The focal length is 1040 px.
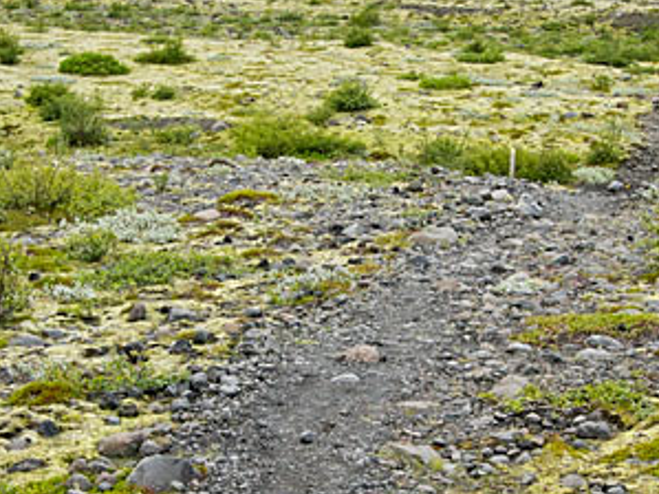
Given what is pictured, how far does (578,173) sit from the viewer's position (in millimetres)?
18656

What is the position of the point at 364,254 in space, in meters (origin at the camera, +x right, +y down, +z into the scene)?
(0.47, 0.12, 13.69)

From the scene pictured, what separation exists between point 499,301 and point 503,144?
30.6ft

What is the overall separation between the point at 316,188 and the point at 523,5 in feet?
116

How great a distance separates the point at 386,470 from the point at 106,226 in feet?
27.4

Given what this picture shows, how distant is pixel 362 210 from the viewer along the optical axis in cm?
1598

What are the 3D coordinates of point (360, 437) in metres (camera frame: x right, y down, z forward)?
(0.25, 1.52, 8.19)

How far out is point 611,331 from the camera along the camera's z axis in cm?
1044

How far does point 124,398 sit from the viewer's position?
8.96 metres

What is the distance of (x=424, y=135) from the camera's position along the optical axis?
2173 centimetres

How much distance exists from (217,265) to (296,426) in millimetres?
4880

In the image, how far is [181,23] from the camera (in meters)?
43.4

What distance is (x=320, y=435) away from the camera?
8250 mm

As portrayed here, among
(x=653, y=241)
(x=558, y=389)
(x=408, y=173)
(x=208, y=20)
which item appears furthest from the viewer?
(x=208, y=20)

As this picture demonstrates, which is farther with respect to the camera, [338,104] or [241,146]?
[338,104]

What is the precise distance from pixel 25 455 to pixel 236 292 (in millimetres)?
4591

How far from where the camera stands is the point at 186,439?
320 inches

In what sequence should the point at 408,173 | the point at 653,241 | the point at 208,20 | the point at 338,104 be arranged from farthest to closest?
the point at 208,20 → the point at 338,104 → the point at 408,173 → the point at 653,241

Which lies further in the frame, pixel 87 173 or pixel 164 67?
pixel 164 67

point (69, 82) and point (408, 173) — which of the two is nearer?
point (408, 173)

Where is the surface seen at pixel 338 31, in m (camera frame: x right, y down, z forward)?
(0.35, -7.92, 39.96)

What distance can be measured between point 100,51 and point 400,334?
24.9 m

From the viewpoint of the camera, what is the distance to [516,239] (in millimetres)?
14551
